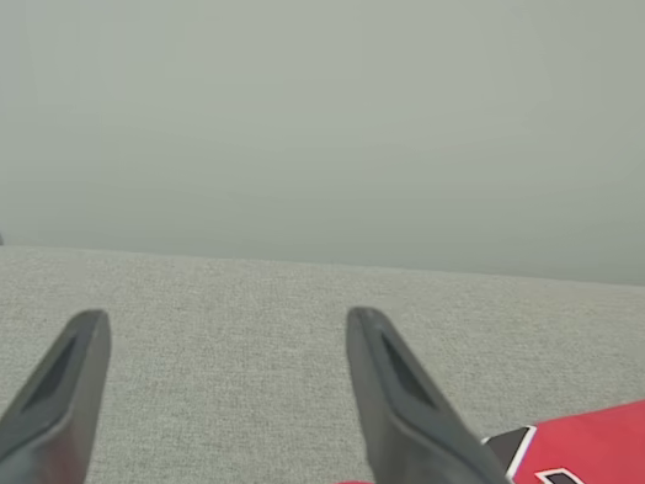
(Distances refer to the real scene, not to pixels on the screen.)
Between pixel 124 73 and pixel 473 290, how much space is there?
1.317ft

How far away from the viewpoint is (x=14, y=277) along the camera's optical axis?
1.310 ft

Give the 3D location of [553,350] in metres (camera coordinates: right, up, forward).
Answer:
(0.142, -0.069, 0.405)

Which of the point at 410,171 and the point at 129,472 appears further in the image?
the point at 410,171

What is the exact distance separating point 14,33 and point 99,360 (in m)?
0.61

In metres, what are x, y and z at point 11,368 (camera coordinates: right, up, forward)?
(-0.172, -0.070, 0.308)

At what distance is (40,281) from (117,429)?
16.4cm

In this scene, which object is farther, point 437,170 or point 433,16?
point 437,170

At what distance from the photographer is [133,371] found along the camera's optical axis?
1.052 ft

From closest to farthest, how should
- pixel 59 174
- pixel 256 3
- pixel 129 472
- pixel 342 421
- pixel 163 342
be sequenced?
pixel 129 472 < pixel 342 421 < pixel 163 342 < pixel 256 3 < pixel 59 174

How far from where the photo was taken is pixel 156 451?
0.28 meters

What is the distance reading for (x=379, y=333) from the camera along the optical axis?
98 mm

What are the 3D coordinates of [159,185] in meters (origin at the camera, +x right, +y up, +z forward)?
(-0.185, 0.066, 0.673)

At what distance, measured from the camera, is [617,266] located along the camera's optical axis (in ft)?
2.51

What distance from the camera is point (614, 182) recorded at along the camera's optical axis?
0.71 m

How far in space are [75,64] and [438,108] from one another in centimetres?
37.5

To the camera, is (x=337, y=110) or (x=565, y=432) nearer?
(x=565, y=432)

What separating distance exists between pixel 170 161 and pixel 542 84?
38.4cm

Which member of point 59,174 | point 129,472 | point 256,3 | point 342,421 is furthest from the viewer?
point 59,174

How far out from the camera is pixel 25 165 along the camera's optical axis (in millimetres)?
653

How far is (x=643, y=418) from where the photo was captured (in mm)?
302

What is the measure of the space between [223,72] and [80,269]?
0.28 m

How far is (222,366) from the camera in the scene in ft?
1.10
